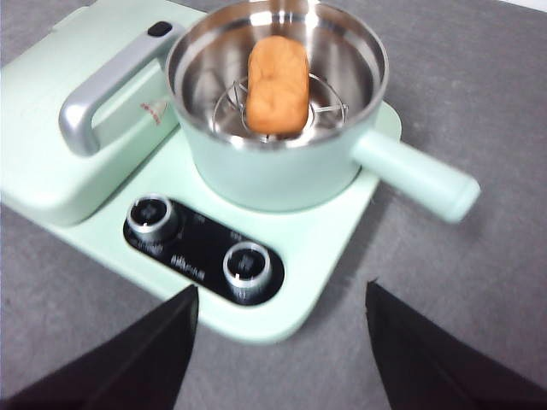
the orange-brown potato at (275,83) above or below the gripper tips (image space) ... Above
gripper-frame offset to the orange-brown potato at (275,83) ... Left 0 cm; up 5 cm; forward 18 cm
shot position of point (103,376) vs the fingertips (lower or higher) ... Lower
